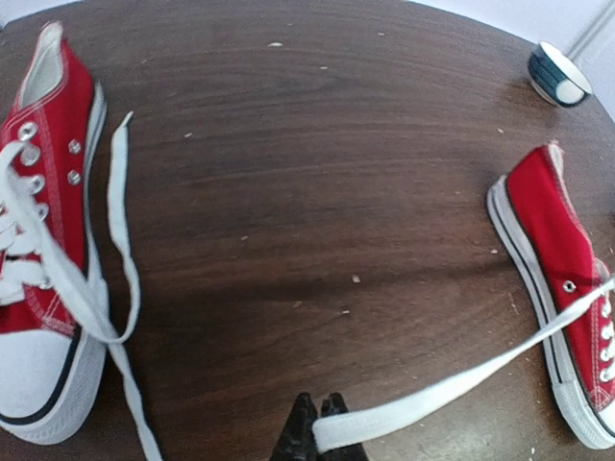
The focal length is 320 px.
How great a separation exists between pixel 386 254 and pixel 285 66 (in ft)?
0.623

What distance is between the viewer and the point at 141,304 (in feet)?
0.524

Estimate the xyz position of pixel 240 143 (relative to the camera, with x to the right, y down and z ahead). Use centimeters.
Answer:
(-5.3, -6.8, 21.6)

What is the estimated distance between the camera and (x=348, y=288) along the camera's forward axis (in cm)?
19.0

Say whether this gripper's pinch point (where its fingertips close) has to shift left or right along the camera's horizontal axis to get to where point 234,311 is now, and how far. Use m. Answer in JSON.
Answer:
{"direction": "left", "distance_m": 0.045}

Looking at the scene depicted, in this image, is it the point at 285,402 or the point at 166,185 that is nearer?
the point at 285,402

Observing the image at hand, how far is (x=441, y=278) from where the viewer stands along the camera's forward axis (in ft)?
0.682

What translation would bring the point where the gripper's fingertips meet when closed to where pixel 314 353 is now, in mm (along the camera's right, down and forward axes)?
(-2, 10, 77)

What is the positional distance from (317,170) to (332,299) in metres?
0.090

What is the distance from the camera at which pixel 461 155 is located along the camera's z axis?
264mm

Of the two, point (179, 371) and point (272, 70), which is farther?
point (272, 70)

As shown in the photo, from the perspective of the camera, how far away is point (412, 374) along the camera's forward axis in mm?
177

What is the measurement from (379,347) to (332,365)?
30 mm

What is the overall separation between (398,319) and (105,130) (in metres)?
0.246

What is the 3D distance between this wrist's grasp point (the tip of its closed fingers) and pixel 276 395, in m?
0.074

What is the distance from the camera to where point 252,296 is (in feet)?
0.579

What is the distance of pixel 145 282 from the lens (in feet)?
0.541

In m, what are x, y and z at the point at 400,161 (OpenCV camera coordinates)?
(0.066, -0.061, 0.242)

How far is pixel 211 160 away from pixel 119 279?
3.87 inches

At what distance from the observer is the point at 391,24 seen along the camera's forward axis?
1.137ft

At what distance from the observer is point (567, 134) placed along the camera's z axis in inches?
13.92

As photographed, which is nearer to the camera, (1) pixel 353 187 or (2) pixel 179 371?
(2) pixel 179 371

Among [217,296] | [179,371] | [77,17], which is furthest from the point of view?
[77,17]

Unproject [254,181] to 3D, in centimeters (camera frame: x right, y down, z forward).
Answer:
(-4.0, -3.9, 20.7)

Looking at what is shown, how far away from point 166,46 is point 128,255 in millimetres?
213

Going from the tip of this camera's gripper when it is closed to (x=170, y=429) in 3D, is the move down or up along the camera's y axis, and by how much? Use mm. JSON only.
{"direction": "down", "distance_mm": 45}

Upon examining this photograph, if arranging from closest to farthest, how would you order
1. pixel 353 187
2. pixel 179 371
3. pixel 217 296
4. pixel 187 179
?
1. pixel 179 371
2. pixel 217 296
3. pixel 187 179
4. pixel 353 187
